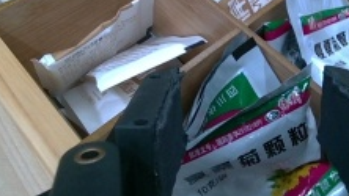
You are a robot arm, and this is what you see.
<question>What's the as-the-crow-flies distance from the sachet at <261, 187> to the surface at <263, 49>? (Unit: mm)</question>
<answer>48 mm</answer>
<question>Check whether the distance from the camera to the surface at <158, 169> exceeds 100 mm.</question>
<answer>no</answer>
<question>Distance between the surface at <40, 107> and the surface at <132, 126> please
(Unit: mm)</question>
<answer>58 mm</answer>
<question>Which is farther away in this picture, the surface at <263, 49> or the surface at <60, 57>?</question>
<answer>the surface at <60, 57></answer>
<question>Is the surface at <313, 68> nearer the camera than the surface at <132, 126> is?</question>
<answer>no</answer>
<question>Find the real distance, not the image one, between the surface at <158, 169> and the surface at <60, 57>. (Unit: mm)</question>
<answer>95 mm</answer>
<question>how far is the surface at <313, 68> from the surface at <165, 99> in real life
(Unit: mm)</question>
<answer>65 mm</answer>
